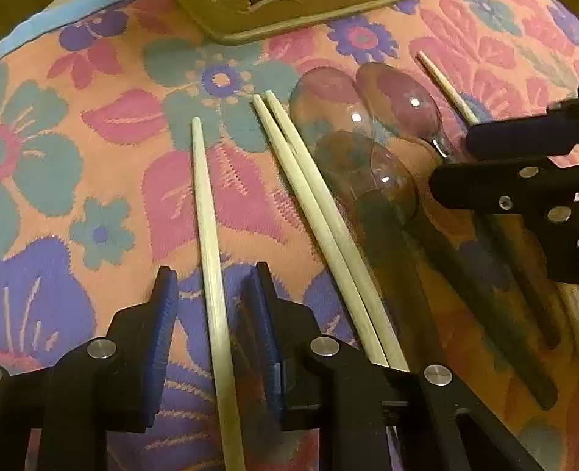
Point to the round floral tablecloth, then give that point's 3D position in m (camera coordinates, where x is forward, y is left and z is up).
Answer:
(21,160), at (0.129, 0.115, 0.030)

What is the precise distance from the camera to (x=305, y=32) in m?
0.178

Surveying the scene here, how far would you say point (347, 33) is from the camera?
0.183 meters

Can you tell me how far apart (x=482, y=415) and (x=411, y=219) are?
9.6 centimetres

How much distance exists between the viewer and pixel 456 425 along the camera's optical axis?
0.062 meters

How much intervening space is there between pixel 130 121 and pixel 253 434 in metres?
0.134

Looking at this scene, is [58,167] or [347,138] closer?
[58,167]

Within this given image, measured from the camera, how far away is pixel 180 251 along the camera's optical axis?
13.1cm

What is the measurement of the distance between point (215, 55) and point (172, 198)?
78 millimetres

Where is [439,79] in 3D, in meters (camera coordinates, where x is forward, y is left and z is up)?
(0.178, -0.085, 0.079)

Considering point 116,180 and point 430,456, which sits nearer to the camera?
point 430,456

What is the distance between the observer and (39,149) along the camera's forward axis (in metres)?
0.133

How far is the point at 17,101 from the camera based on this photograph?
137mm

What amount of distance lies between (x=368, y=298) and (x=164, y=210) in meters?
0.083

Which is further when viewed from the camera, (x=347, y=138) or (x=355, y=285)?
(x=347, y=138)

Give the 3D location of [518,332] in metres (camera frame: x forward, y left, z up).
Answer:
(0.143, -0.105, -0.046)

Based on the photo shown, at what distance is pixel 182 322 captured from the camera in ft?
0.406

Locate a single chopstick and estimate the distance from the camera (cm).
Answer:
[213, 245], 13.1 cm

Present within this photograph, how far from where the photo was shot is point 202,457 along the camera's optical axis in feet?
0.361
